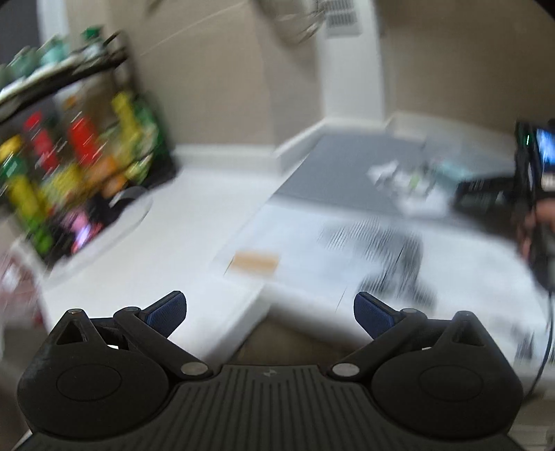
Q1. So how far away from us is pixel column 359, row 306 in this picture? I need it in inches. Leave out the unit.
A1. 5.2

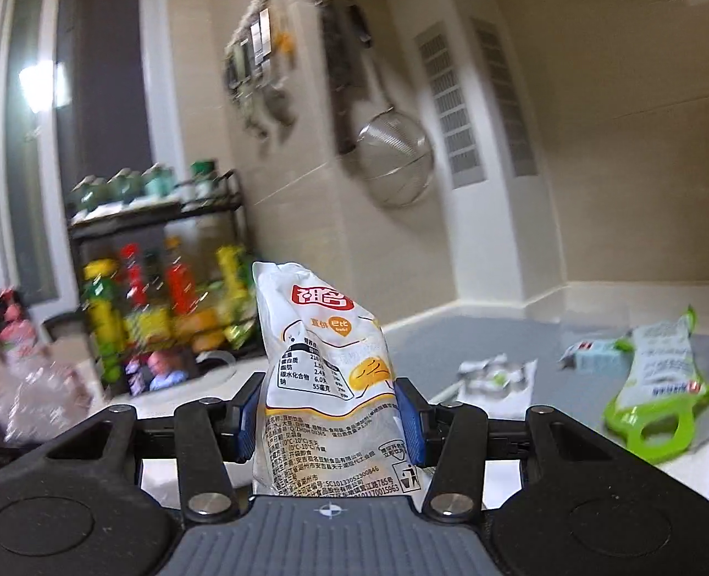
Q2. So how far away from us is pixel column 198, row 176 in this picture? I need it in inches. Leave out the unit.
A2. 34.6

